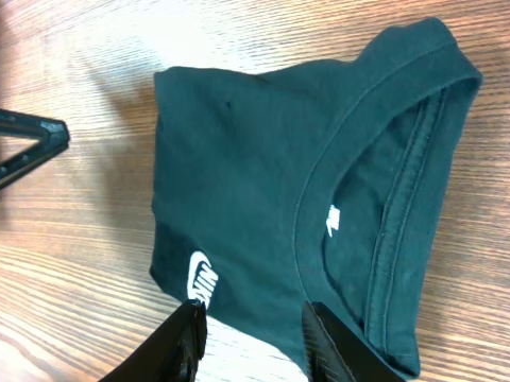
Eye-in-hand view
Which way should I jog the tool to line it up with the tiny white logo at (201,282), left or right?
Left

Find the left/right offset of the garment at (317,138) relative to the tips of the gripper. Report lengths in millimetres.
35 mm to the right

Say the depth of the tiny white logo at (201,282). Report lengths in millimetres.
257 mm

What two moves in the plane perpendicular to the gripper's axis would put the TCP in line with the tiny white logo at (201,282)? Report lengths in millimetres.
40 mm to the left, 99 mm down

